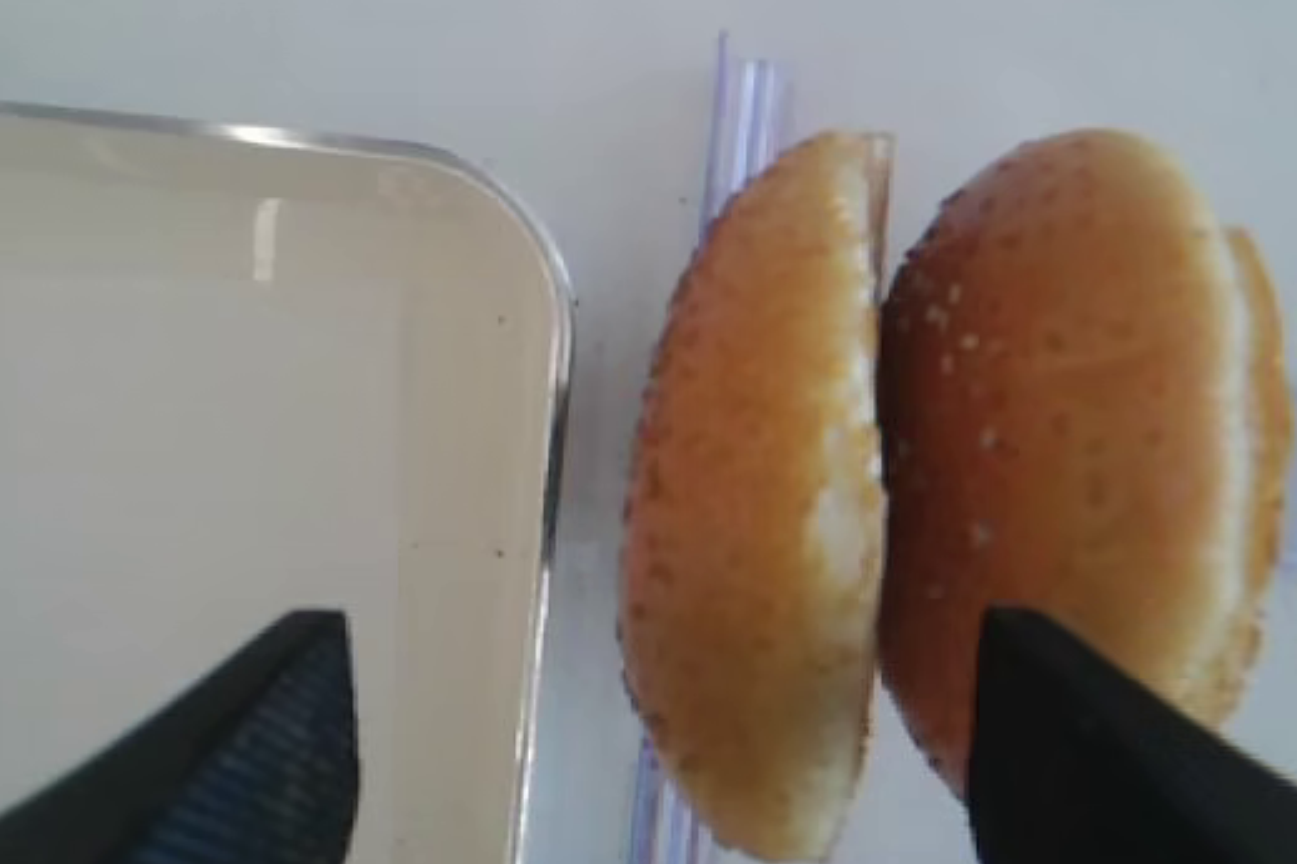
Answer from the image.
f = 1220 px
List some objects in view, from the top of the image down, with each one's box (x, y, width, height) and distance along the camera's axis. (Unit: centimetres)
- brown bread bun: [879, 130, 413, 661], 13.2 cm
- brown bread bun: [618, 133, 273, 728], 12.6 cm

